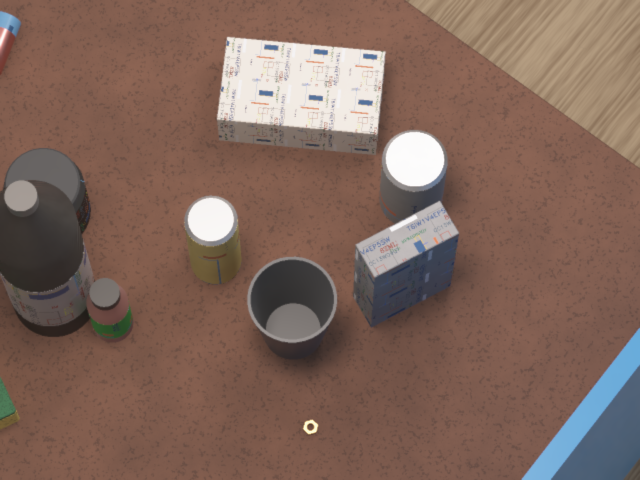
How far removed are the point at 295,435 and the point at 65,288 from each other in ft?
0.944

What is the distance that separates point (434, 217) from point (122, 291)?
32.6 cm

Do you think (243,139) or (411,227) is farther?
(243,139)

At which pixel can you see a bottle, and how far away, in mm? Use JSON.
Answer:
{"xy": [109, 310], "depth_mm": 2459}

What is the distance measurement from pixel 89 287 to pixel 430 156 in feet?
1.207

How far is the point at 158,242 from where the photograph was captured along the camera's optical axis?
257.8cm

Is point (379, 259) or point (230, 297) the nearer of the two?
point (379, 259)

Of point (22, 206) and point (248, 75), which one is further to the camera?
point (248, 75)

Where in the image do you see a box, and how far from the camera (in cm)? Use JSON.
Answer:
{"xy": [301, 95], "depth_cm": 256.4}

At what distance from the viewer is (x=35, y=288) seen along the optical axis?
238.6 cm

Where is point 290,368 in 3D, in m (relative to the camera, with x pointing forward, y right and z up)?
(2.534, -0.030, -0.132)

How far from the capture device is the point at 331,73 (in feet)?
8.438

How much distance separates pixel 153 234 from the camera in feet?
8.467

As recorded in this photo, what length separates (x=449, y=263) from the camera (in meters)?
2.481

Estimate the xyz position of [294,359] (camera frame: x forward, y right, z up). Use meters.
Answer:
(2.537, -0.026, -0.123)

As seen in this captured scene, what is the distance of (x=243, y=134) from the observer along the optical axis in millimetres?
2590

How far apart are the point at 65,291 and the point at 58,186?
0.427 ft

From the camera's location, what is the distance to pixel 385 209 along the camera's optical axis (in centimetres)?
256.6

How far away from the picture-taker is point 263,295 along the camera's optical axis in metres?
2.496
